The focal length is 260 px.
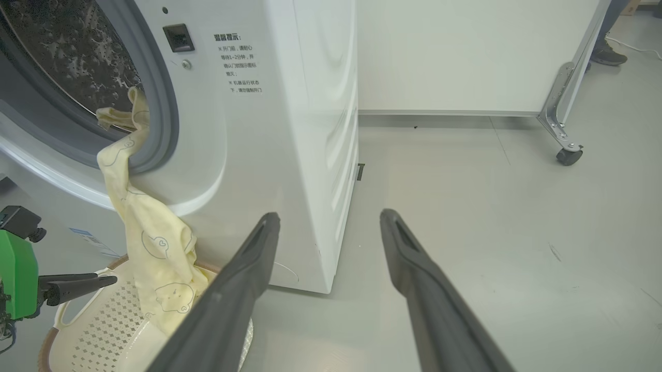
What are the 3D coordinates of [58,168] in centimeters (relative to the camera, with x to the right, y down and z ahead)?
(-46.2, -3.0, 41.2)

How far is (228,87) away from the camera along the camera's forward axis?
0.222m

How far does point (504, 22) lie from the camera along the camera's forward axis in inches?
25.90

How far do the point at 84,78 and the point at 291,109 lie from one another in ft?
1.526

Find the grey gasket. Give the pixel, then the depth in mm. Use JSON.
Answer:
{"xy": [165, 119], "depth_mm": 285}

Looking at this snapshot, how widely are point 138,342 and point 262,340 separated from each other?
25.8cm

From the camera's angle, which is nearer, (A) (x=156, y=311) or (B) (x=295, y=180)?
(B) (x=295, y=180)

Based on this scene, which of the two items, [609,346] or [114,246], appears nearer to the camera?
[609,346]

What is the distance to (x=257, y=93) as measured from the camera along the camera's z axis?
221 millimetres

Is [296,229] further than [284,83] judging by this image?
Yes

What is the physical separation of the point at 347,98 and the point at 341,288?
0.383 m

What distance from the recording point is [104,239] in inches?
21.53

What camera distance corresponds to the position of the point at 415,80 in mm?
798

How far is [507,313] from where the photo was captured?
18.41 inches

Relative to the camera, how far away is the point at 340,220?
0.550 m

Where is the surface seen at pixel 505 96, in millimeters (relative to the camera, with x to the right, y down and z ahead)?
(555, -286, 802)

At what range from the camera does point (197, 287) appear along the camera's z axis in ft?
1.455

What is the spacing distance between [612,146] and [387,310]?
0.911 metres
